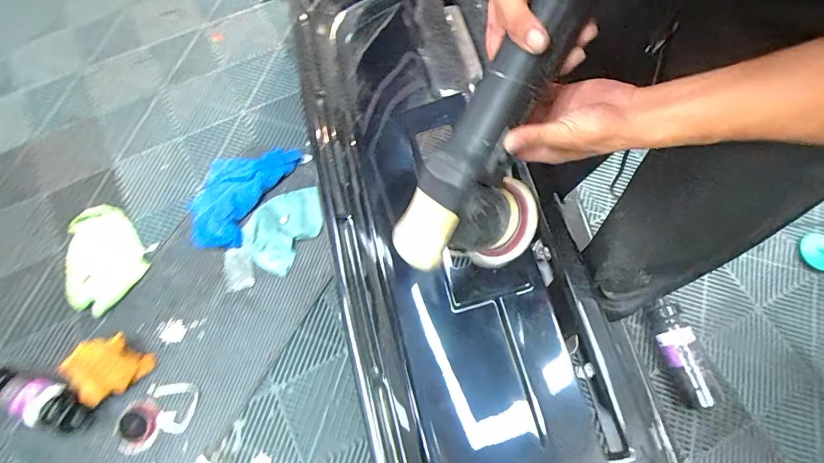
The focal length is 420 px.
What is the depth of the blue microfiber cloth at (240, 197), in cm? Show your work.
Endpoints: (277, 148), (203, 248)
True size ≈ 34.3 cm
Size in pixels = √((277 − 203)² + (248 − 148)²) = 124 px
Depth = focal length × true size ÷ size in pixels = 420 × 34.3 ÷ 124 = 116.2 cm
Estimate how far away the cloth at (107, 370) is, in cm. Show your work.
Endpoints: (85, 405), (152, 353)
True size ≈ 19.9 cm
Size in pixels = √((152 − 85)² + (405 − 353)²) = 85 px
Depth = focal length × true size ÷ size in pixels = 420 × 19.9 ÷ 85 = 98.3 cm
